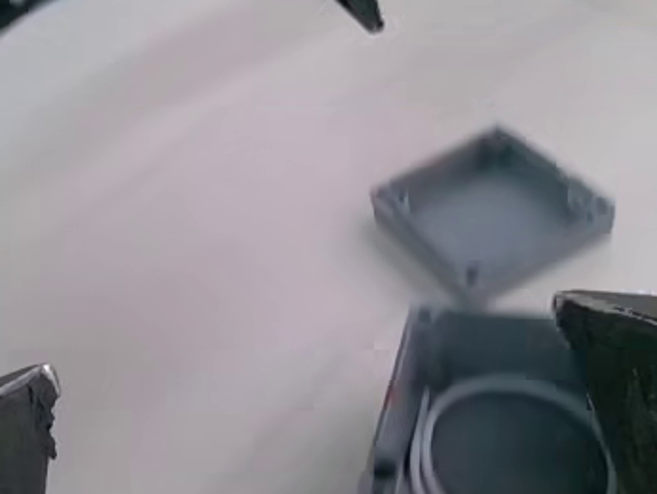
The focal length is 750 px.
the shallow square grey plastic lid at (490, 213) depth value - 31.9 cm
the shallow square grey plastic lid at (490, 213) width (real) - 7.7 cm
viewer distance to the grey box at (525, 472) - 23.0 cm
